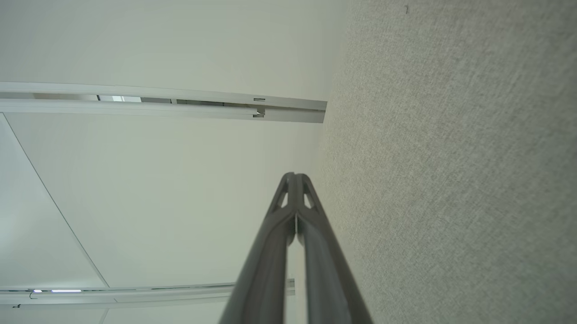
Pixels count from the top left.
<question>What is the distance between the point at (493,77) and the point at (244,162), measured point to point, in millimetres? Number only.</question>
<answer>503</answer>
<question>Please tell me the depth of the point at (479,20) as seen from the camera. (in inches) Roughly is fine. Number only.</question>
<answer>5</answer>
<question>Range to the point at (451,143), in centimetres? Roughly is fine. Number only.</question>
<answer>15</answer>
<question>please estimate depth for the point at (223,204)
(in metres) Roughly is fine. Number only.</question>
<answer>0.63</answer>
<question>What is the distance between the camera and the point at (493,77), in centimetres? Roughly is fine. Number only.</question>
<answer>12</answer>
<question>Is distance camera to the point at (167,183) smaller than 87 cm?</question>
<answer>Yes.</answer>
